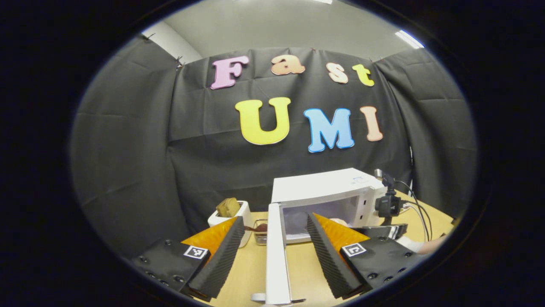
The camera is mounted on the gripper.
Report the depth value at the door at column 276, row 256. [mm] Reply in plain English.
I'd say 172mm.
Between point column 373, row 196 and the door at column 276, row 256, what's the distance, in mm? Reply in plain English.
I'd say 404mm.
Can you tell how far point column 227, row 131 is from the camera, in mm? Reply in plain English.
The depth is 787mm.
